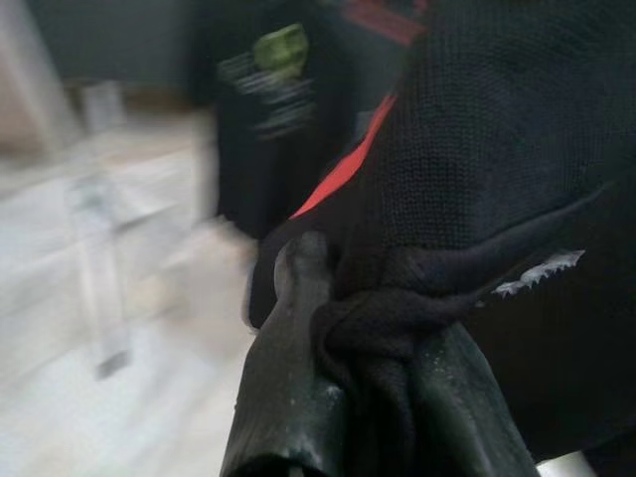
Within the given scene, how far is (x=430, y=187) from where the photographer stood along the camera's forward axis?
0.193 ft

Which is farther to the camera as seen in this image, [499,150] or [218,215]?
[218,215]

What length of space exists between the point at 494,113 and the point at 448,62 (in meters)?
0.01

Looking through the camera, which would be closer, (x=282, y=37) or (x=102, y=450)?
(x=282, y=37)

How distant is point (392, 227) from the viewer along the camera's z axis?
2.38 inches

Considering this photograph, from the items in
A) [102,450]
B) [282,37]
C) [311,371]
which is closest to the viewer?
[311,371]

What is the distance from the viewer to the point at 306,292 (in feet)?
0.23

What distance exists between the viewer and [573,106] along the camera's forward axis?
6.7 cm

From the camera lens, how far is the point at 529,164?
6.4 cm

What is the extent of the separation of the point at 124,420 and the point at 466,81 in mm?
918

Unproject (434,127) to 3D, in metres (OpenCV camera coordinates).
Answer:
(0.018, -0.018, 0.060)

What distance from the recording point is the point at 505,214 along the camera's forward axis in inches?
2.43

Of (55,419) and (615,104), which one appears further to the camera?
(55,419)

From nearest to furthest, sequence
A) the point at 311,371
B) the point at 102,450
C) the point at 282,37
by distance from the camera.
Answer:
the point at 311,371 < the point at 282,37 < the point at 102,450

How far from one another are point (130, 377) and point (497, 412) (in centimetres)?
93.2

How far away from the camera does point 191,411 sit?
32.03 inches

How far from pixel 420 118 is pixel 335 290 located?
3.1 centimetres

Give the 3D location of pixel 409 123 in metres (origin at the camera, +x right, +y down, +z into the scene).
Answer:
(0.015, -0.019, 0.062)

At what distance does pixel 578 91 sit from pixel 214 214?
840 millimetres

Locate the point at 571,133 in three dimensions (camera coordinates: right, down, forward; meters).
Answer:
(0.044, -0.019, 0.068)

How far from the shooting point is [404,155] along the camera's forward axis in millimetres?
61

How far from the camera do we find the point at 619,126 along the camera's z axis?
7.0 cm

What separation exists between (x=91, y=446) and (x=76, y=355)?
0.20m
